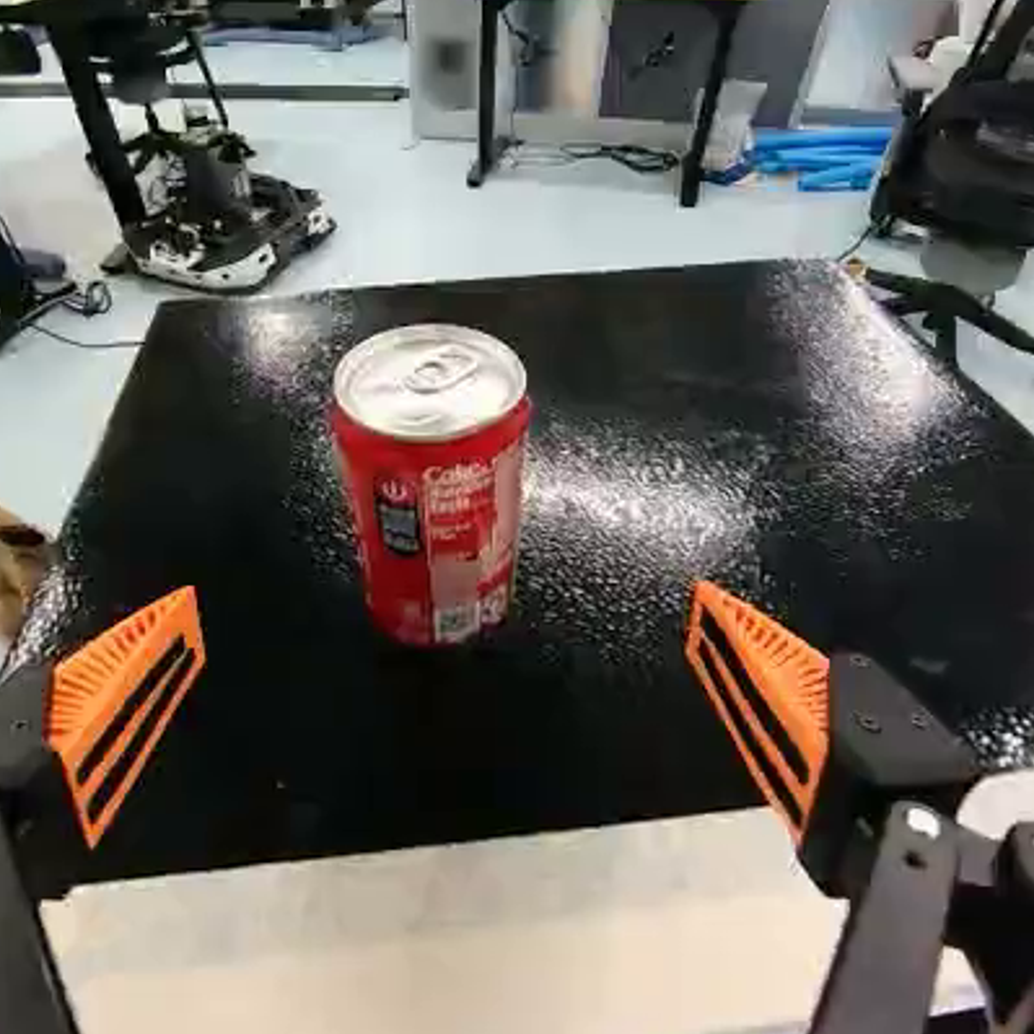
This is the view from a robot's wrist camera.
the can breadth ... 54 millimetres
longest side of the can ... 113 millimetres
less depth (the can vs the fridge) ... the can
